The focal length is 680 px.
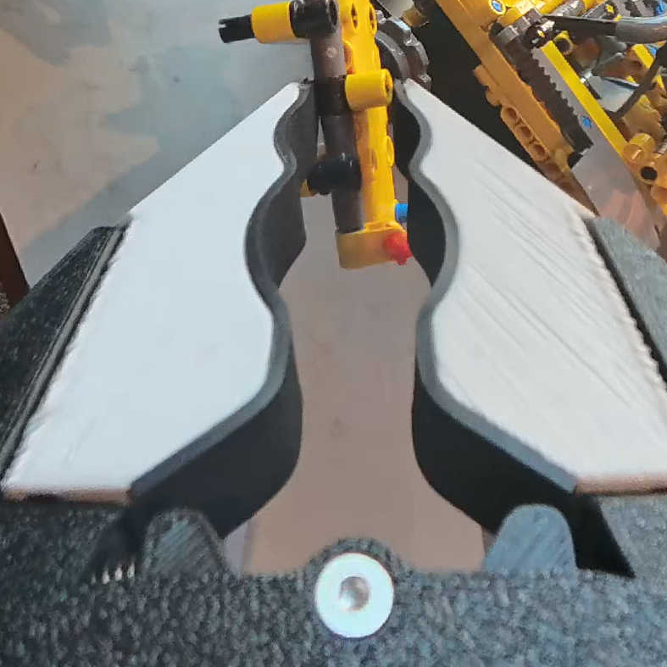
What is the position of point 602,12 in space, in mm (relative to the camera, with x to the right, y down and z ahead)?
(93, -111, 211)

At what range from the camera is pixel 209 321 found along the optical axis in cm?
8.3

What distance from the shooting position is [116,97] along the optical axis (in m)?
0.19

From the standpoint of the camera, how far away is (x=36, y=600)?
0.206 ft

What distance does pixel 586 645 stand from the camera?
56 mm

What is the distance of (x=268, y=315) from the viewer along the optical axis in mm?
83

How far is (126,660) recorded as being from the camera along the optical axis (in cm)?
5.6

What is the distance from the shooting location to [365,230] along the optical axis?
140mm

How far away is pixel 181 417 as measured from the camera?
74 mm

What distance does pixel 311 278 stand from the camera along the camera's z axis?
0.22 meters
